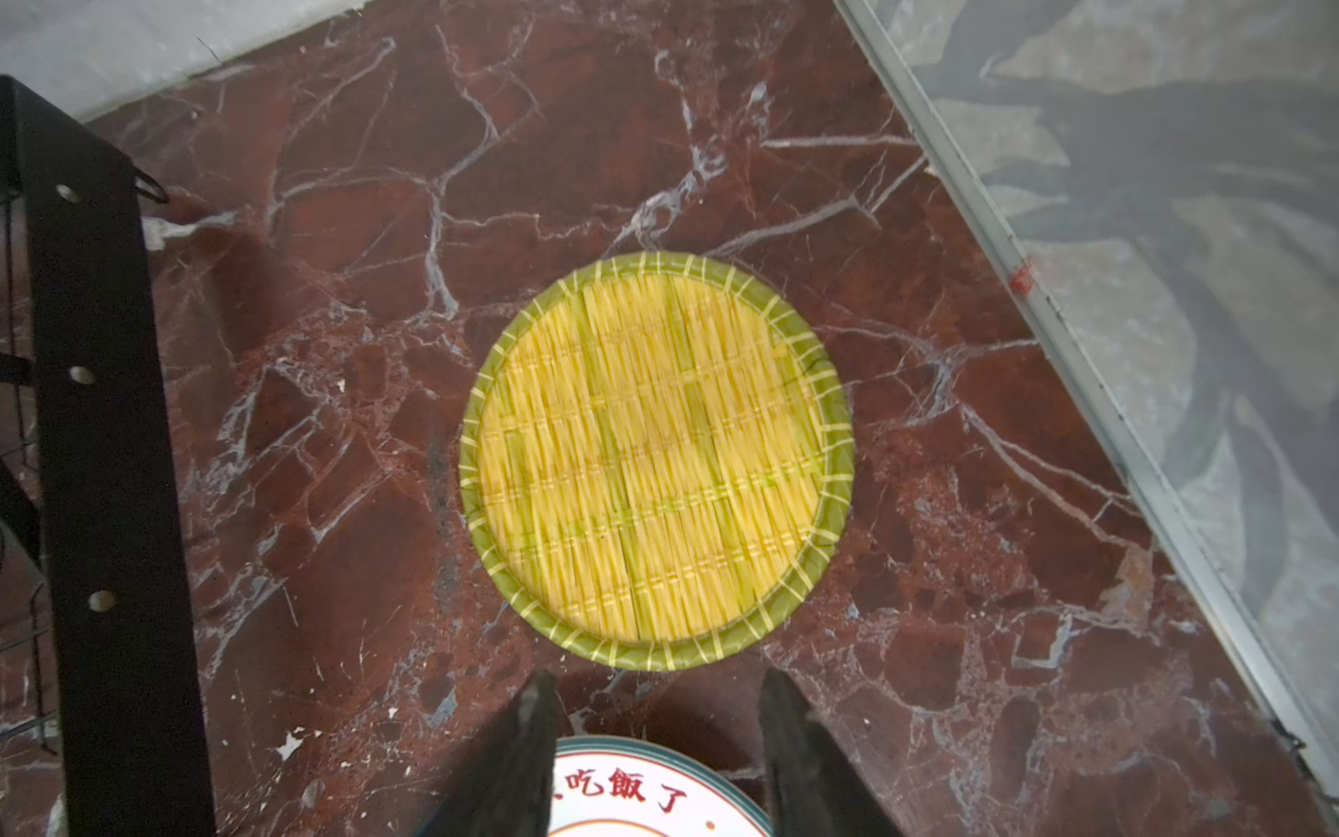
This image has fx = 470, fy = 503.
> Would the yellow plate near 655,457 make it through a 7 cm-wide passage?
Nope.
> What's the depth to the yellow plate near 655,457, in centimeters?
About 23.2 cm.
